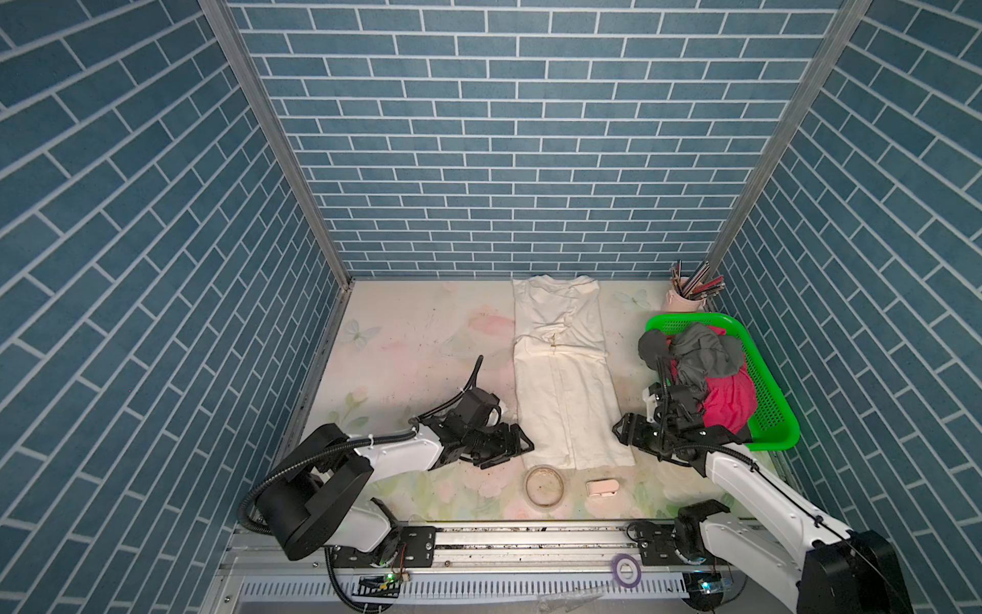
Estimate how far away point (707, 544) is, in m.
0.632
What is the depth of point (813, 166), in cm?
82.6
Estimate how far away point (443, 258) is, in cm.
121.1
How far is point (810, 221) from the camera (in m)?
0.836
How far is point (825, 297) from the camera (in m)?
0.793
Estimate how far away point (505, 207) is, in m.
1.061
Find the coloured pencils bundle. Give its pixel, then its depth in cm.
(695, 285), 107.7 cm
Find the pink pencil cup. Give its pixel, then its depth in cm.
(674, 302), 106.2 cm
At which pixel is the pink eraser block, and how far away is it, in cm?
(608, 487), 80.7 cm
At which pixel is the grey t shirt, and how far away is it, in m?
(705, 352), 0.909 m
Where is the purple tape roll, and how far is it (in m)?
(619, 561), 0.729 m
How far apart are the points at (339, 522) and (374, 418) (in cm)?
50.0
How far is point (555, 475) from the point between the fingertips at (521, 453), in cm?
8.9
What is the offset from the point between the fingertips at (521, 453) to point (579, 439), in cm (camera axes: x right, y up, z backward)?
14.0, 1.5, -4.8
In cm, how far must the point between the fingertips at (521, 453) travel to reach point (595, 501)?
18.6
